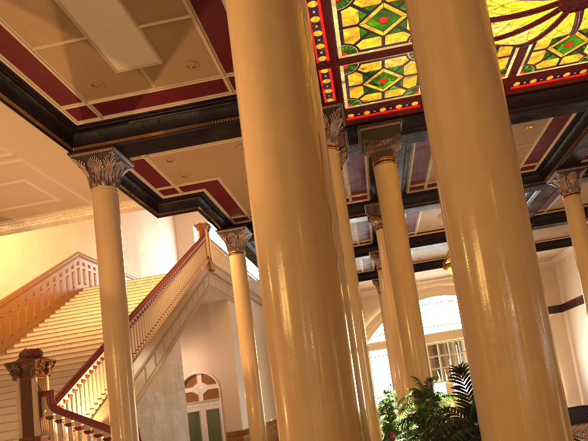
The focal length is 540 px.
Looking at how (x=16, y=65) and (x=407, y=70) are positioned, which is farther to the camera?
(x=407, y=70)

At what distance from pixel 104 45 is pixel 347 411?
568 cm

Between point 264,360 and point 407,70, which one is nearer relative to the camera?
point 407,70

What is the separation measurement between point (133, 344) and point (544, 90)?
8460 millimetres

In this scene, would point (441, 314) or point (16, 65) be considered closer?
point (16, 65)

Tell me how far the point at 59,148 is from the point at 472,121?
7787mm

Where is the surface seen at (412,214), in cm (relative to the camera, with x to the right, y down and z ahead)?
(299, -16, 1376)

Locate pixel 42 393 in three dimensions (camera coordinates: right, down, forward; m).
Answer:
(-3.40, 2.35, 7.37)

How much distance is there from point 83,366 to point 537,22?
7.86 metres

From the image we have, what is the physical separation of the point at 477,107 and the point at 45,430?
722 cm

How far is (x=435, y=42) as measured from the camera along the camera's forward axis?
244 centimetres

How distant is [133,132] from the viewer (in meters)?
7.96

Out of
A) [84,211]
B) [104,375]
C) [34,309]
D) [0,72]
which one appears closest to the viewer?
[0,72]

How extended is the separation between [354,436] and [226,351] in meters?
16.4

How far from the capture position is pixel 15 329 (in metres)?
13.3

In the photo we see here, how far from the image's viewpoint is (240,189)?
427 inches

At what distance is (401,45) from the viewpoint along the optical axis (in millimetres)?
7125

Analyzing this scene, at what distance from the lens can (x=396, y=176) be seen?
27.1 feet

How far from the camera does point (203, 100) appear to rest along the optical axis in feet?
25.3

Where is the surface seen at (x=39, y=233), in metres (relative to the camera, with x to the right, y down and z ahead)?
(-6.83, 0.41, 15.31)

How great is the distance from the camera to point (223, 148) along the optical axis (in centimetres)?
915

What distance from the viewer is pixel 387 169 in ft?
27.0

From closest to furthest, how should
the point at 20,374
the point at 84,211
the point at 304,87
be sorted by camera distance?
the point at 304,87, the point at 20,374, the point at 84,211
